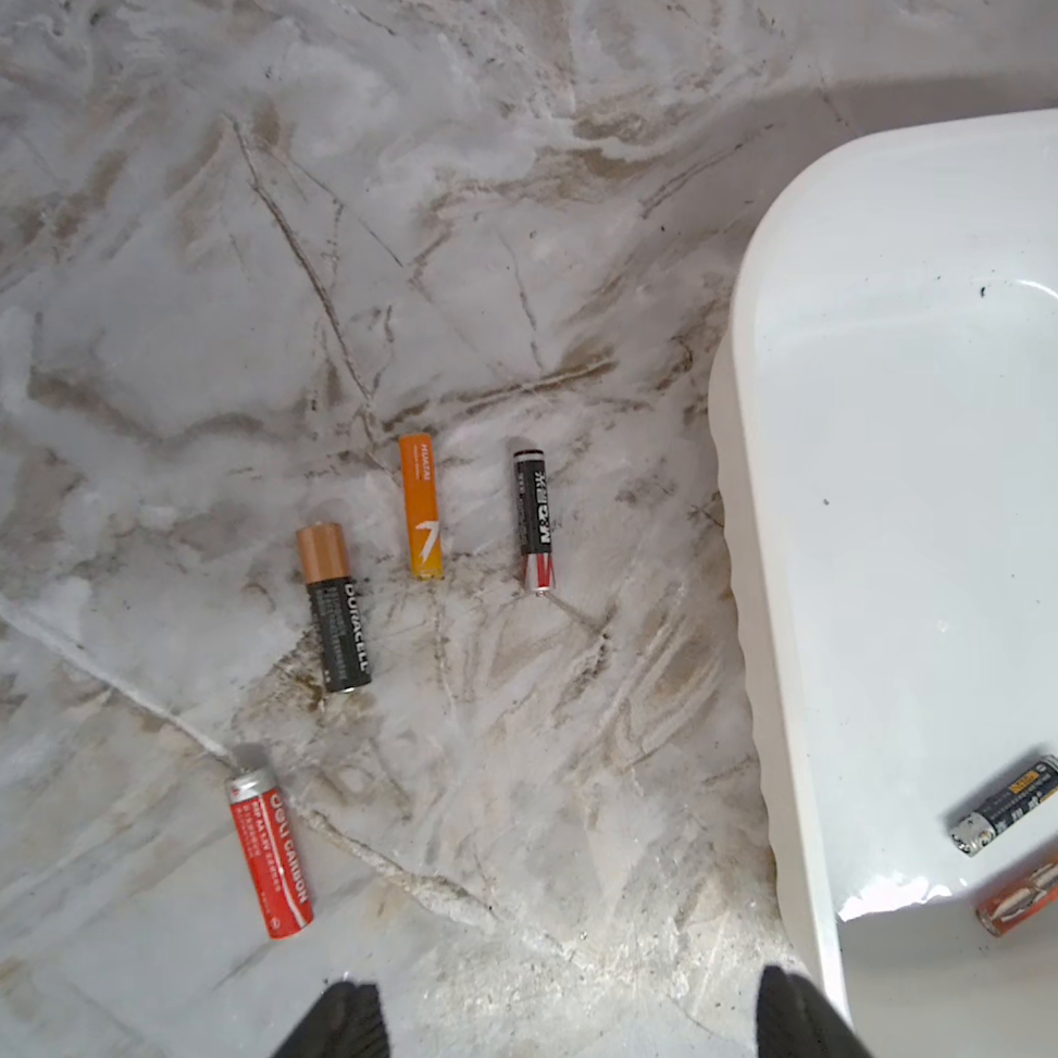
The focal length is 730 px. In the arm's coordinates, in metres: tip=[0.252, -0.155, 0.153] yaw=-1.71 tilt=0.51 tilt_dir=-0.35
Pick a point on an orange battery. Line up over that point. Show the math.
Orange battery: at (423, 503)
Where the gripper would land: (524, 783)
Gap right in the image ~ -0.032 m
Gap up in the image ~ 0.084 m
Image right, in the arm's axes = (cos(yaw), sin(yaw)) = (cos(-1.71), sin(-1.71)) = (-0.139, -0.990)
Image up, in the arm's axes = (-sin(yaw), cos(yaw)) = (0.990, -0.139)
Move = gap right * image right + gap up * image up = -0.032 * (-0.139, -0.990) + 0.084 * (0.990, -0.139) = (0.088, 0.020) m
Goal = tip + move = (0.252, -0.155) + (0.088, 0.020) = (0.340, -0.135) m
Length of the move = sqrt(0.088**2 + 0.020**2) = 0.090 m
Lined up to begin with (within 0.02 m)? 0.090 >= 0.02, so no
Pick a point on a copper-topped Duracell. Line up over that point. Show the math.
Copper-topped Duracell: at (321, 544)
Where the gripper would land: (524, 783)
Gap right in the image ~ -0.063 m
Gap up in the image ~ 0.072 m
Image right, in the arm's axes = (cos(yaw), sin(yaw)) = (cos(-1.71), sin(-1.71)) = (-0.139, -0.990)
Image up, in the arm's axes = (-sin(yaw), cos(yaw)) = (0.990, -0.139)
Move = gap right * image right + gap up * image up = -0.063 * (-0.139, -0.990) + 0.072 * (0.990, -0.139) = (0.080, 0.052) m
Goal = tip + move = (0.252, -0.155) + (0.080, 0.052) = (0.332, -0.103) m
Length of the move = sqrt(0.080**2 + 0.052**2) = 0.095 m
Lined up to begin with (within 0.02 m)? 0.095 >= 0.02, so no
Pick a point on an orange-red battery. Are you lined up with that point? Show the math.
Orange-red battery: at (256, 798)
Where the gripper would land: (524, 783)
Gap right in the image ~ -0.081 m
Gap up in the image ~ 0.001 m
Image right, in the arm's axes = (cos(yaw), sin(yaw)) = (cos(-1.71), sin(-1.71)) = (-0.139, -0.990)
Image up, in the arm's axes = (-sin(yaw), cos(yaw)) = (0.990, -0.139)
Move = gap right * image right + gap up * image up = -0.081 * (-0.139, -0.990) + 0.001 * (0.990, -0.139) = (0.012, 0.080) m
Goal = tip + move = (0.252, -0.155) + (0.012, 0.080) = (0.264, -0.075) m
Length of the move = sqrt(0.012**2 + 0.080**2) = 0.081 m
Lined up (within 0.02 m)? 0.081 >= 0.02, so no
